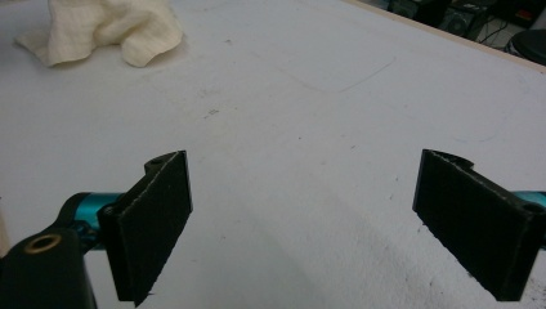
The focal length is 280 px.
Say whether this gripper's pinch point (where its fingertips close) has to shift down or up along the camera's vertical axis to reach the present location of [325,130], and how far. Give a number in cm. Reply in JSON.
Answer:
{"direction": "up", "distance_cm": 2.7}

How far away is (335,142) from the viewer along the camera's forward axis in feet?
0.773

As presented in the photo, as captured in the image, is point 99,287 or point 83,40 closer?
point 99,287

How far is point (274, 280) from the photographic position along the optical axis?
0.156 metres

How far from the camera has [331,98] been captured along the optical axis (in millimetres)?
278

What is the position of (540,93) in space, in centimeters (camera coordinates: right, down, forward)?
(29.0, -6.6, 30.1)

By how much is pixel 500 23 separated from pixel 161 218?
2269 mm

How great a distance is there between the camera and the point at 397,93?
29.0cm

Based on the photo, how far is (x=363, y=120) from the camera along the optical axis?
0.257 m

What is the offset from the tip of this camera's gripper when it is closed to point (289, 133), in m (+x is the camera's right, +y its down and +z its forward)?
(0.005, -0.024, 0.128)

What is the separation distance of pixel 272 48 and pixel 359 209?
240mm

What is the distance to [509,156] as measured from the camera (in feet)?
0.760

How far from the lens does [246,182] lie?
0.665 ft

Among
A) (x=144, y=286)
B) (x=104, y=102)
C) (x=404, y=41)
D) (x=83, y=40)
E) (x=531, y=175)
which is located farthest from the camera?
(x=404, y=41)

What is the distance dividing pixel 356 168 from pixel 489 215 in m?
0.145

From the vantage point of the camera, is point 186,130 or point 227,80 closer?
point 186,130

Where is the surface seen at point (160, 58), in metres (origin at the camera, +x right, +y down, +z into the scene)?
(-0.129, -0.110, 0.320)

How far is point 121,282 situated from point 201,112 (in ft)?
0.670

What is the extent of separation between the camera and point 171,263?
160 mm

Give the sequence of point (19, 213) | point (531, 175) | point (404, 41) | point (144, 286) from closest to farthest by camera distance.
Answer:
1. point (144, 286)
2. point (19, 213)
3. point (531, 175)
4. point (404, 41)

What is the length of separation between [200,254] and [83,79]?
0.240m

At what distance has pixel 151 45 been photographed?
31.5 centimetres

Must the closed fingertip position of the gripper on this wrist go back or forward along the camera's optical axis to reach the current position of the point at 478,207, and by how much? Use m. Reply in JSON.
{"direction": "back", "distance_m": 0.038}

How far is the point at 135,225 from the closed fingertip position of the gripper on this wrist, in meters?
0.063

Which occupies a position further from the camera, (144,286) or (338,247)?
(338,247)

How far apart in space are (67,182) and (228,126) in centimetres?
12.5

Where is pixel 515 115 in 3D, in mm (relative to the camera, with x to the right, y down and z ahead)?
(238, -38, 272)
